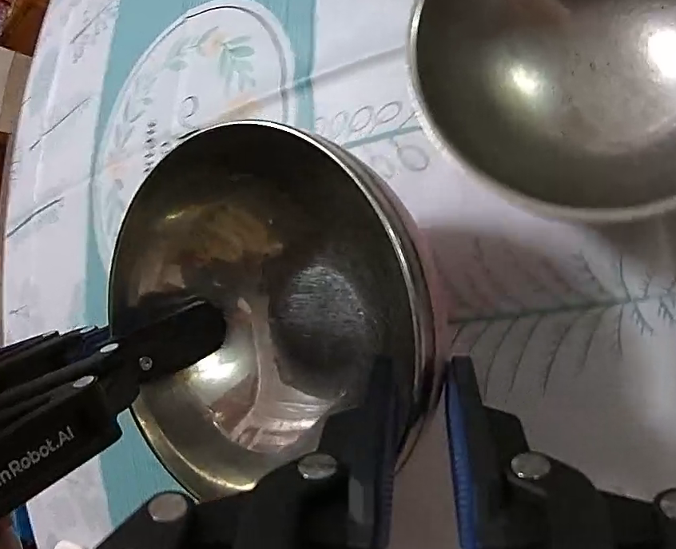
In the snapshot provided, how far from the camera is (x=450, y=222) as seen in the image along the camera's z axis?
7.10 inches

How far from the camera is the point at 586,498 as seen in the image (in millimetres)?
64

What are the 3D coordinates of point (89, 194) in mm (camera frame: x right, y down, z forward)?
(-199, -59, 349)

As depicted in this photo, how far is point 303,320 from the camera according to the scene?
15.4 centimetres

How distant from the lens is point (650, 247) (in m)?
0.138

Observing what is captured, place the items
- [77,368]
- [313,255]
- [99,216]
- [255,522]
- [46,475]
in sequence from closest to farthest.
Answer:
[255,522] < [46,475] < [77,368] < [313,255] < [99,216]

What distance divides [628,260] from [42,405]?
0.178 meters

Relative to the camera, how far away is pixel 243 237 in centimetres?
15.7

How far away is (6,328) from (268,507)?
1.800 ft

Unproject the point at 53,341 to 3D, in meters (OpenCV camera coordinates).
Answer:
(-0.115, 0.028, 0.171)

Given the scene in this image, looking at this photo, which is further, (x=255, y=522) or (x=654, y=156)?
(x=654, y=156)

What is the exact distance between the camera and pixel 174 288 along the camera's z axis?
6.63 inches

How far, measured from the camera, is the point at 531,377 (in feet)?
0.524

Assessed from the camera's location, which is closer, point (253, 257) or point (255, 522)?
point (255, 522)

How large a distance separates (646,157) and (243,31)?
231 millimetres

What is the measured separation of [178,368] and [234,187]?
0.201 ft

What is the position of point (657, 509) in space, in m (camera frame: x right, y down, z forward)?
(0.049, 0.040, 0.060)

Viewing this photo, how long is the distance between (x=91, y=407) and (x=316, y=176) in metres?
0.088

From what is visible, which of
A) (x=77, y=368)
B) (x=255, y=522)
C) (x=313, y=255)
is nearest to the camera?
(x=255, y=522)

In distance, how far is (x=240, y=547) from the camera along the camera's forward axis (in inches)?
2.44

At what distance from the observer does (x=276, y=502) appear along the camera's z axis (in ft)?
0.239

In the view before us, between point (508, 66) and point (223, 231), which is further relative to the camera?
point (223, 231)

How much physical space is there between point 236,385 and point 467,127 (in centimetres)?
11.2
